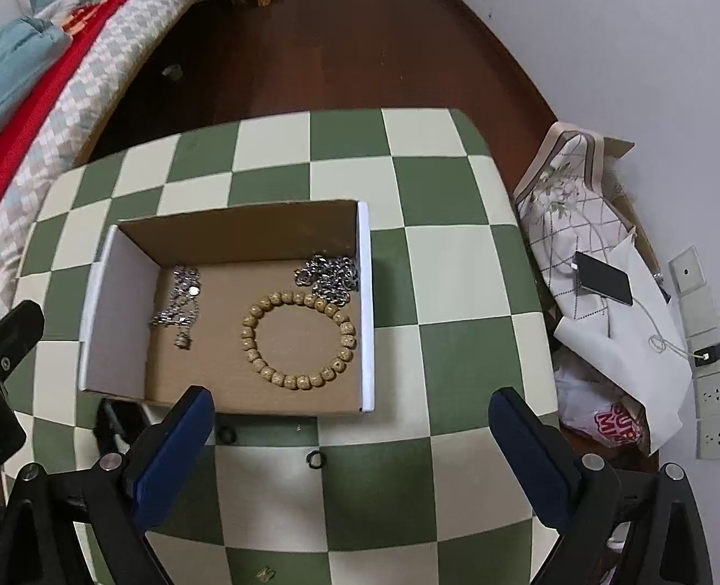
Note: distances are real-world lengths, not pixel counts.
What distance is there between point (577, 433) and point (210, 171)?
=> about 80.3 cm
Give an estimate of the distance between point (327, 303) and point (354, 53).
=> about 128.1 cm
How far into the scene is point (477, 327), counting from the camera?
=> about 24.3 cm
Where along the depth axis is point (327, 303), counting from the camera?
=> about 24.2 cm
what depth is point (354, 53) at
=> about 109.3 cm
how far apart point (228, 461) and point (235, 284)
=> about 13.6 cm
